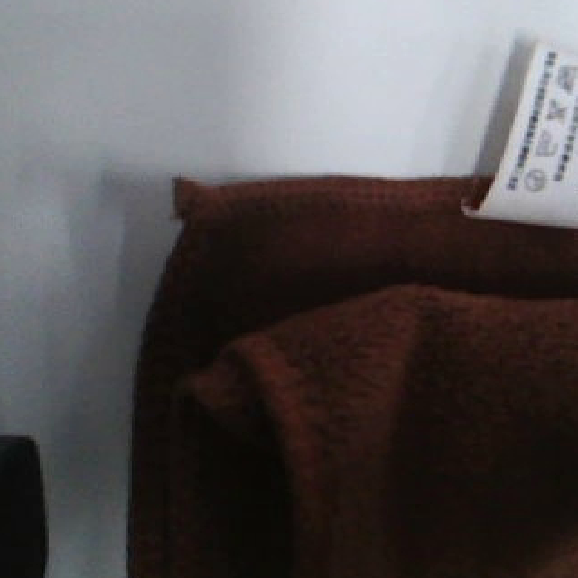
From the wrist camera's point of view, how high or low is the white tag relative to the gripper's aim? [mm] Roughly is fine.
Up 36 millimeters
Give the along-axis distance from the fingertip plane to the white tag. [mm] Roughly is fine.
57 millimeters
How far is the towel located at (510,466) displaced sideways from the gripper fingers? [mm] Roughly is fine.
Right 26 millimeters
